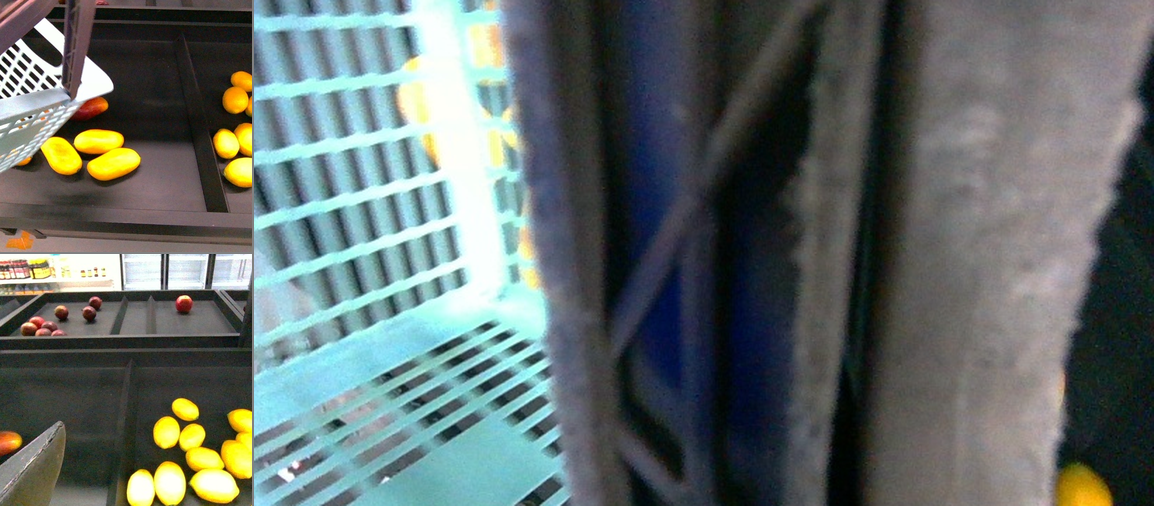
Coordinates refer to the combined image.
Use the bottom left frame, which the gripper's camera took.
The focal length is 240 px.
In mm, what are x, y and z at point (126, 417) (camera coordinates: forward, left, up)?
(624, -1, -99)

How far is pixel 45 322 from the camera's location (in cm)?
115.9

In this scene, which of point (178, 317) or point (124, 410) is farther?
point (178, 317)

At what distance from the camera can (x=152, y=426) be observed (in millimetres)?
659

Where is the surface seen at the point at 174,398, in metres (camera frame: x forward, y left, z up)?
(0.754, -0.158, -0.058)

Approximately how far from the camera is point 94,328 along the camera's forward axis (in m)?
1.177

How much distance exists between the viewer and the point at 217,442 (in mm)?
590

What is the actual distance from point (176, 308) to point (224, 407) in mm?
857

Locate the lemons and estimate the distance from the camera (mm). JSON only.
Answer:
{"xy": [169, 483], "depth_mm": 468}

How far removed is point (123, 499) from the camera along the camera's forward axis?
0.465m

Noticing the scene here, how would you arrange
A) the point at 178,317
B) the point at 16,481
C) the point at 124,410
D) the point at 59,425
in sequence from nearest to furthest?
the point at 16,481 → the point at 59,425 → the point at 124,410 → the point at 178,317

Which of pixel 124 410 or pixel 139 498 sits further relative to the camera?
pixel 124 410

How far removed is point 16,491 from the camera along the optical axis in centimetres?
7.1

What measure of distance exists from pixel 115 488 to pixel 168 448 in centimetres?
18.5

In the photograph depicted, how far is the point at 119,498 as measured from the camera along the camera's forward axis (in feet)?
1.489

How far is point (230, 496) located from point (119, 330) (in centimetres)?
87.6

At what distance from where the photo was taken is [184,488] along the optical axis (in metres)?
0.470

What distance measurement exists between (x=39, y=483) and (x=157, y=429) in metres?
0.540
